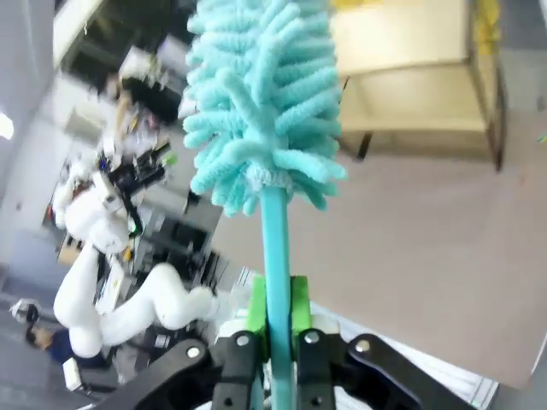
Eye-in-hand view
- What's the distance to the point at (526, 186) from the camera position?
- Roughly 50 cm.
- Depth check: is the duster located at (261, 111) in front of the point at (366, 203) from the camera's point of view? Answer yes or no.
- Yes
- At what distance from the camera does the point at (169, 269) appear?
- 102 cm, roughly.
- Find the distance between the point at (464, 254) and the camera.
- Depth: 57 cm.
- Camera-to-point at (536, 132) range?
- It's 50 cm away.
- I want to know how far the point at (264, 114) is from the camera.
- 11 cm or so.
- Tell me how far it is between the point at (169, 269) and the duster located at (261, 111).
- ~101 cm
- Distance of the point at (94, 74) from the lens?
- I'd say 526 cm.
